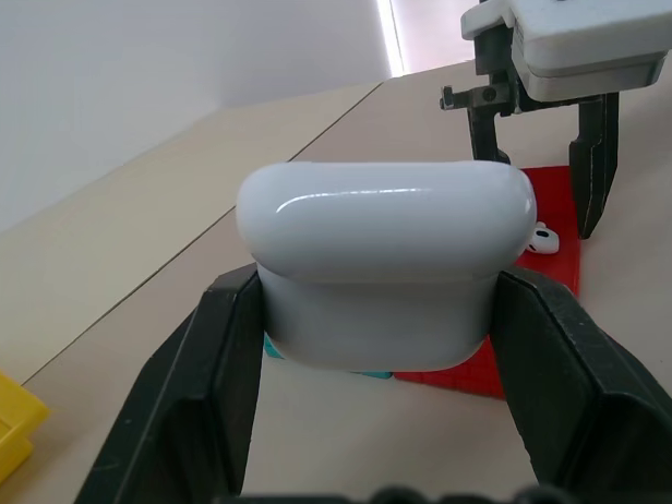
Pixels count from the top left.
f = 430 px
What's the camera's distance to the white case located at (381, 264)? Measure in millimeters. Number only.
75

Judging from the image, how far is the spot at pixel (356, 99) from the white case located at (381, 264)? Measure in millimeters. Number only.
614

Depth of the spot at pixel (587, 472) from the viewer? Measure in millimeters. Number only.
65

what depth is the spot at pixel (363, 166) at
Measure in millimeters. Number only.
78

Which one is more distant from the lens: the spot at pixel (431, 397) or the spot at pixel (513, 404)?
spot at pixel (431, 397)

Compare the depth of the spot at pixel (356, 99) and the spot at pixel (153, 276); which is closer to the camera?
spot at pixel (153, 276)

